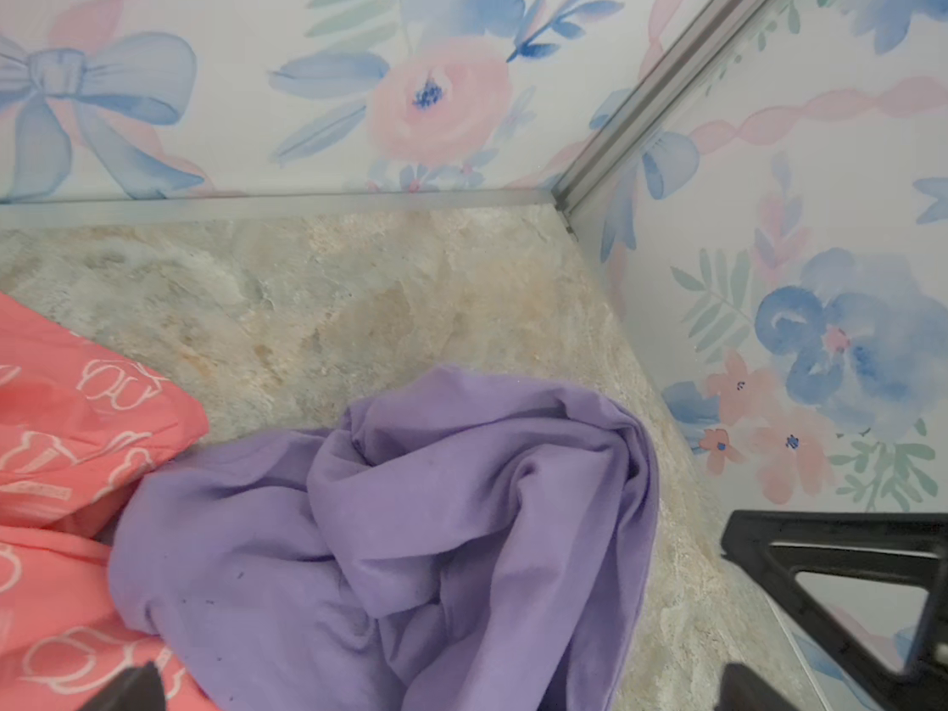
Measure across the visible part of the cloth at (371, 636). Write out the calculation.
Real span ≈ 21.8 cm
Edge pixels: (208, 693), (653, 539)
Apparent span = √((653 - 208)² + (693 - 539)²) = 471 px
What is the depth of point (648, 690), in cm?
41.2
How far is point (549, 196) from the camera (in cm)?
65.7
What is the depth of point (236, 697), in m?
0.252
